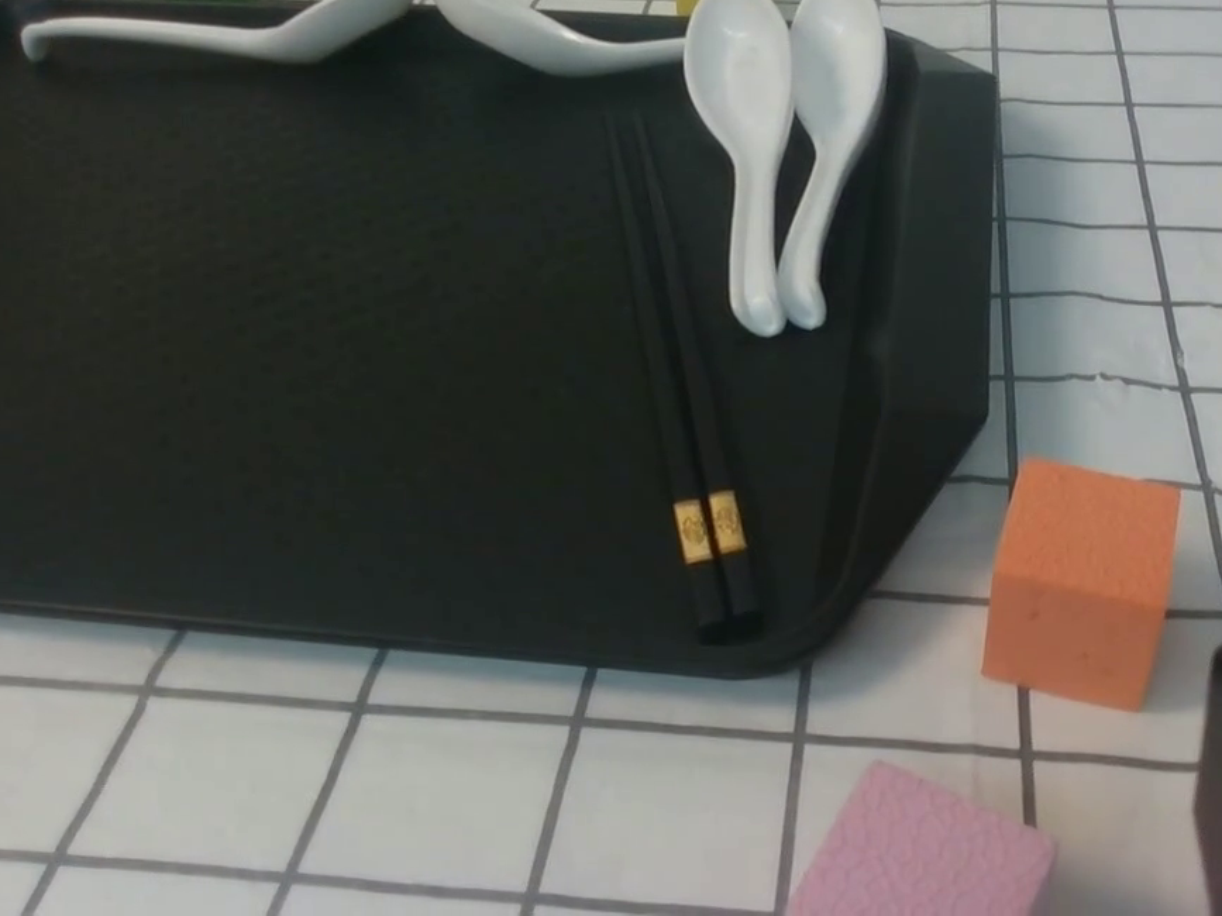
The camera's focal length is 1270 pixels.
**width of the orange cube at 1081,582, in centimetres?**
3.5

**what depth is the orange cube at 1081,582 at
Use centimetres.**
26.3

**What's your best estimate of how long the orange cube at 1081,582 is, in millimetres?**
50

